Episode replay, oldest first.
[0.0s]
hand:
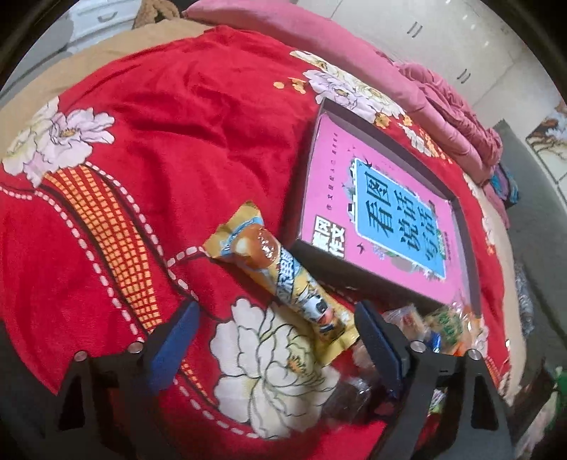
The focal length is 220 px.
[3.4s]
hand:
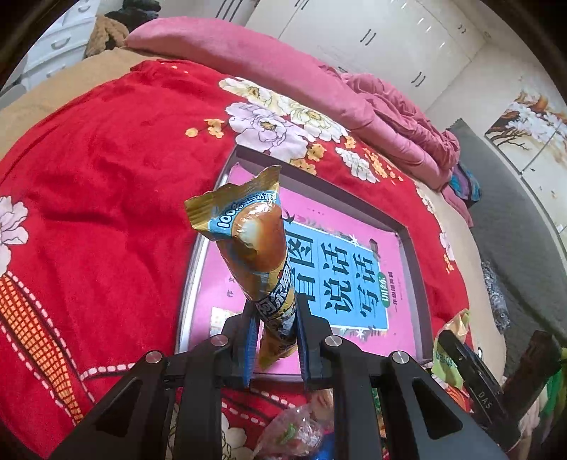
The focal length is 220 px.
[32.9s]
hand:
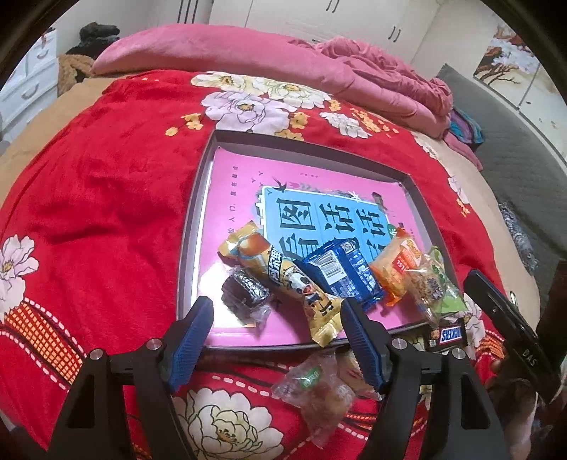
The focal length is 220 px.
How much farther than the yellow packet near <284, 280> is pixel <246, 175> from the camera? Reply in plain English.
Looks like 3.3 in.

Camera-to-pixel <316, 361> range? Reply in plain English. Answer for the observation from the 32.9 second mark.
5.1 in from the camera.

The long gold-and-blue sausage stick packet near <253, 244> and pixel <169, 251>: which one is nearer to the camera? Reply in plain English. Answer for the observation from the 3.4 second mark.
The long gold-and-blue sausage stick packet near <253, 244>, by the look of it.

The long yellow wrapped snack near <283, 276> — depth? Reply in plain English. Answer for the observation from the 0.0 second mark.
It's 4.7 in away.

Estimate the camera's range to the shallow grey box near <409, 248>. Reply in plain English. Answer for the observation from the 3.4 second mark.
Estimated at 12.5 in.

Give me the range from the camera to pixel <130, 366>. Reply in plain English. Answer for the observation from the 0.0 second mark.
2.1 in or so.

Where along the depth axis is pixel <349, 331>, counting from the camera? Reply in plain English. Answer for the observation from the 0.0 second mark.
It's roughly 5.1 in from the lens.

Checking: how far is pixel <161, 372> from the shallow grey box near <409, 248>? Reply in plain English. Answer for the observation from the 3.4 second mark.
roughly 14.5 in

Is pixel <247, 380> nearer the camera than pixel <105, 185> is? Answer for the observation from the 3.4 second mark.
yes

